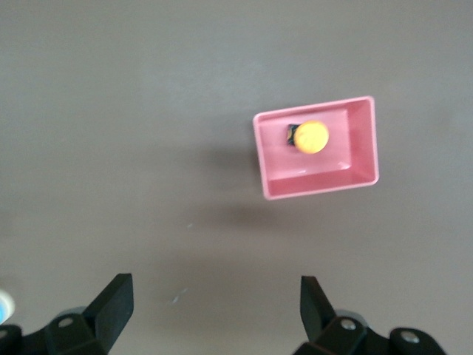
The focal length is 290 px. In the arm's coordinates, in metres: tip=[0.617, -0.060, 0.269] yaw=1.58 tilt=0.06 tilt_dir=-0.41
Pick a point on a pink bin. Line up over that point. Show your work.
Pink bin: pixel (318, 186)
Where the gripper would land: (233, 186)
Offset right in the image ≈ 0.115 m
Offset up in the image ≈ 0.010 m
Image right, in the arm's axes = (cos(yaw), sin(yaw)) = (cos(1.58), sin(1.58)) = (-0.009, 1.000)
Image up, in the arm's axes = (-sin(yaw), cos(yaw)) = (-1.000, -0.009)
Move = offset right × image right + offset up × image up = 0.115 × (-0.009, 1.000) + 0.010 × (-1.000, -0.009) = (-0.011, 0.115) m
New position = tip + move = (0.617, -0.060) + (-0.011, 0.115) = (0.606, 0.055) m
Distance to move = √((-0.011)² + 0.115²) = 0.116 m
Lined up to begin with (within 0.02 m)? 0.116 ≥ 0.02, so no
